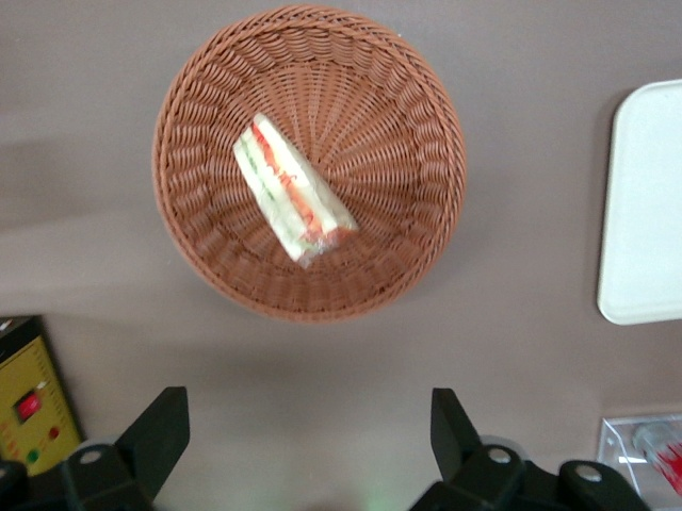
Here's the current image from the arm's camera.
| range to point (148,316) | 49.6 cm |
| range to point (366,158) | 41.9 cm |
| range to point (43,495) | 9.7 cm |
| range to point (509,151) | 42.9 cm |
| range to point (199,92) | 37.1 cm |
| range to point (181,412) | 14.4 cm |
